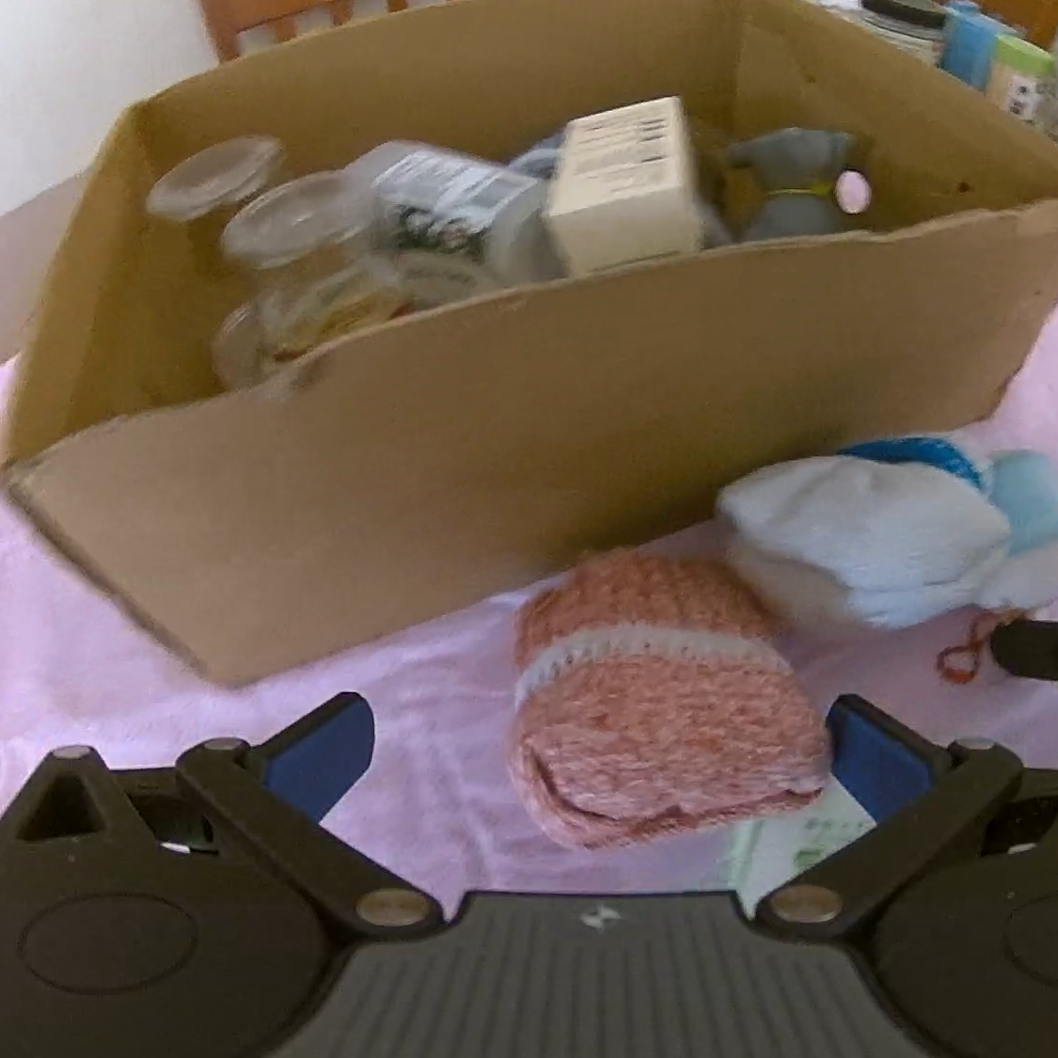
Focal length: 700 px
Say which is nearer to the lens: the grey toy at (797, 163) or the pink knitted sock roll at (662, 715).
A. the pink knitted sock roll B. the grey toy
A
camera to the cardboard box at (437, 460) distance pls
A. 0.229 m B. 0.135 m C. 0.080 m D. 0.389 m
B
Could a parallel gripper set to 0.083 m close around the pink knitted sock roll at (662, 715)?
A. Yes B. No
A
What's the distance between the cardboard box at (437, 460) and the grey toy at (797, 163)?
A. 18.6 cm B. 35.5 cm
A
